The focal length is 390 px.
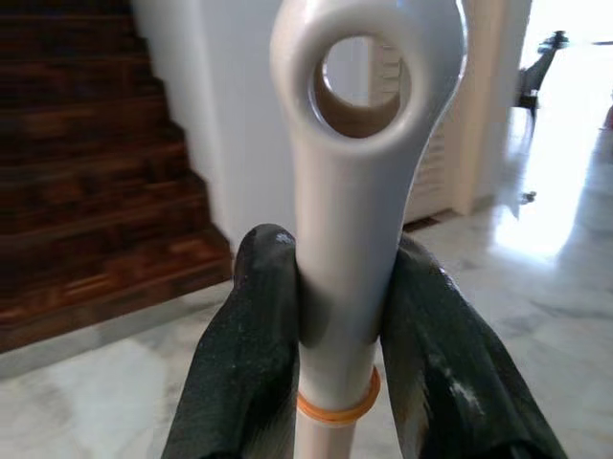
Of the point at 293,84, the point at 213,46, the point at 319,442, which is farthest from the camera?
the point at 213,46

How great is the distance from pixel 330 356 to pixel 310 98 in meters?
0.058

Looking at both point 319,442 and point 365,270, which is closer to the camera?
point 365,270

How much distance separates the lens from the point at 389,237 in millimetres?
72

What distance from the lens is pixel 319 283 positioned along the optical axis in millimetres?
77

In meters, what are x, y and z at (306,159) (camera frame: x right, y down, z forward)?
(-0.001, -0.011, 0.064)

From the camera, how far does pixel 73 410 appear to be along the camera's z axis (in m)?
0.952

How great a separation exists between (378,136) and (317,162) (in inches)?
0.41

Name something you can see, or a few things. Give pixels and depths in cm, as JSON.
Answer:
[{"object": "broom handle", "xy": [349, 191], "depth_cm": 6.4}]

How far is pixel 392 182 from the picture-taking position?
6.4cm

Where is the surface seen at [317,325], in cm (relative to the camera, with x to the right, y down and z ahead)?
(0.1, 2.1, 8.4)

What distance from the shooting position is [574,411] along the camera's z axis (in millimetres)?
907

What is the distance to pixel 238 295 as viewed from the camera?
7.0cm

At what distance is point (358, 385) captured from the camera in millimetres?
99

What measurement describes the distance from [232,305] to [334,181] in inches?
1.10

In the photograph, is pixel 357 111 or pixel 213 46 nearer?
pixel 357 111

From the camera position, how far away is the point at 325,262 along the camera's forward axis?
0.074 meters
